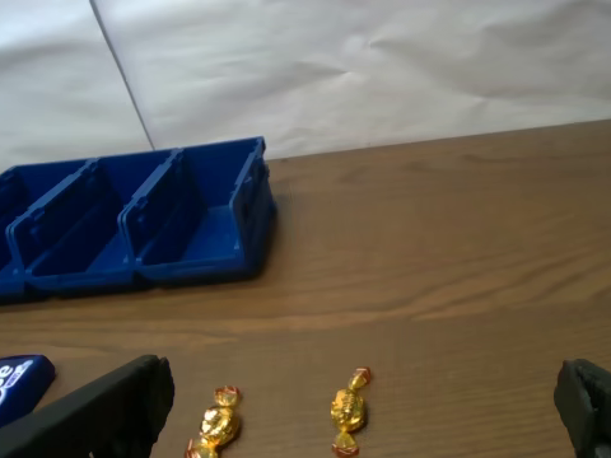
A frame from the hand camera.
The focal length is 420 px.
**what correction lines the end effector up with the blue pack at (x=4, y=396)? horizontal and vertical
Give it in centimeters. Use signs: + is right and down.**
[-24.3, 15.1]

**So is the gold candy at (x=222, y=421) left of the fingers, or right of them?**
left

**What depth does the camera see the blue pack at (x=4, y=396) at? Give it in centimeters.**
27.4

